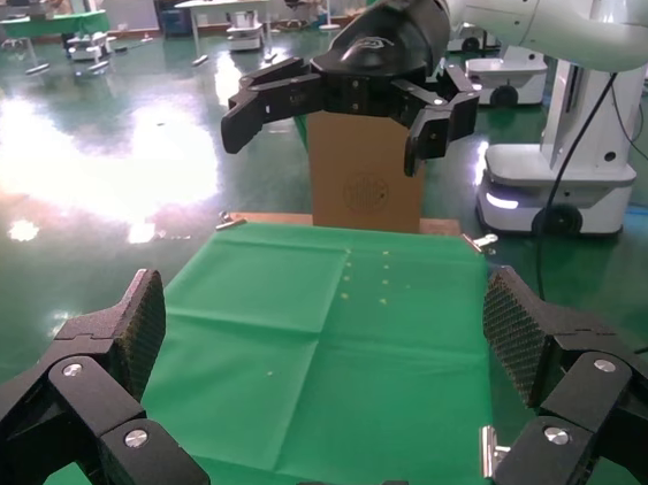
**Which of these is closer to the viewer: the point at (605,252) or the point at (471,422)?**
the point at (471,422)

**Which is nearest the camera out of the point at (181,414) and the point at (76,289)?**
the point at (181,414)

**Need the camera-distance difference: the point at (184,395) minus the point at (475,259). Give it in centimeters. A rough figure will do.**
-31 centimetres

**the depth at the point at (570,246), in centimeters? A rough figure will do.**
206 centimetres

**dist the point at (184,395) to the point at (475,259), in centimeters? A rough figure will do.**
63 centimetres

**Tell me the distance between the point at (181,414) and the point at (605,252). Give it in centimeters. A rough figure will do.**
189 centimetres

